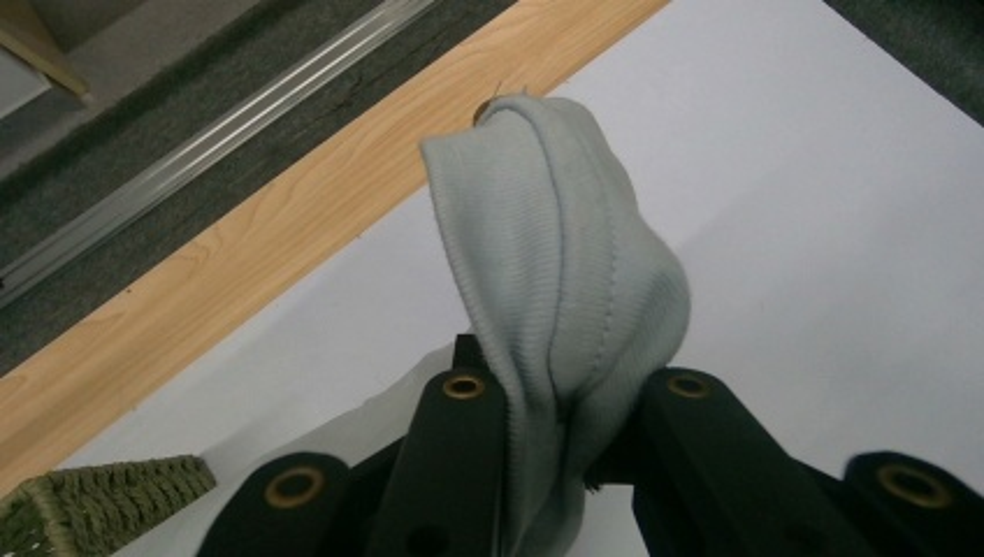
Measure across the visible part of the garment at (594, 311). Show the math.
Physical size ≈ 3.5 cm
Edge pixels: (480, 336), (689, 292)
Apparent size = √((689 - 480)² + (336 - 292)²) = 214 px
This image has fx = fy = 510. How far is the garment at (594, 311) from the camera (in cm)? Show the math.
Distance from the camera = focal length · physical size / apparent size = 510 · 3.5 / 214 = 8.3 cm
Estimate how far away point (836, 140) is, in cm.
36.4
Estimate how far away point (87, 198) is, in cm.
110.3
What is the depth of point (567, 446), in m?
0.085
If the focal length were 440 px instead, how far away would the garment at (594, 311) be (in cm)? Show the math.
Distance from the camera = focal length · physical size / apparent size = 440 · 3.5 / 214 = 7.2 cm
